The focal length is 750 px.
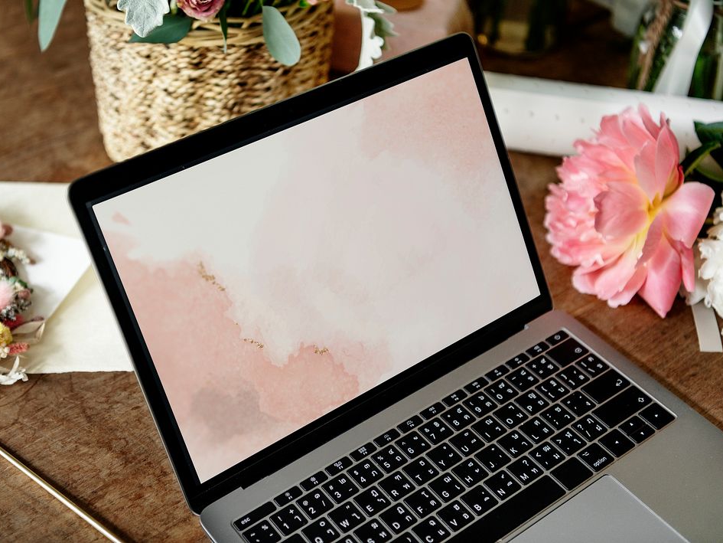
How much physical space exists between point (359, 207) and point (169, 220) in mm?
150

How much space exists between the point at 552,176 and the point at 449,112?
27 cm

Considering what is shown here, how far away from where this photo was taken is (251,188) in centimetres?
55

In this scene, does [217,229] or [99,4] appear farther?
[99,4]

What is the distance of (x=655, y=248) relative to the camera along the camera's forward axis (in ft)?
2.16

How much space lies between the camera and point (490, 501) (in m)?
0.54

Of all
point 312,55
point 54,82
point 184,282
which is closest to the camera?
point 184,282

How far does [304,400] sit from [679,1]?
0.61 m

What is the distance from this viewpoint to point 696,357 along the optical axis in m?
0.69

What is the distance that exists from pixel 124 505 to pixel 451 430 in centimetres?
25

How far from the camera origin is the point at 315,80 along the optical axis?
81cm

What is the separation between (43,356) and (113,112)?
0.88 feet

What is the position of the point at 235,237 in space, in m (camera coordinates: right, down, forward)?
(-0.09, -0.02, 0.54)

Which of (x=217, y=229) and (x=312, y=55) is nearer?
(x=217, y=229)

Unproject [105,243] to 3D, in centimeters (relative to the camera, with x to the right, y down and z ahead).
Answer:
(-17, -2, 50)

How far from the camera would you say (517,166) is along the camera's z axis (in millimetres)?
869

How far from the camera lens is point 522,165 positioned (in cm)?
87

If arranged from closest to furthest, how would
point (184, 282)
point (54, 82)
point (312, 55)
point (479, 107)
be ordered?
point (184, 282) < point (479, 107) < point (312, 55) < point (54, 82)

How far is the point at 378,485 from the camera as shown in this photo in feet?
1.79

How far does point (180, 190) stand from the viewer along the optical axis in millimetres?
522

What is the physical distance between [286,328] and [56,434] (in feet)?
0.70

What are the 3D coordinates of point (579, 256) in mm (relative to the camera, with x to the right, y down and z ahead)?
(206, -14, 713)

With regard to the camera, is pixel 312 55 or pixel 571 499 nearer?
pixel 571 499
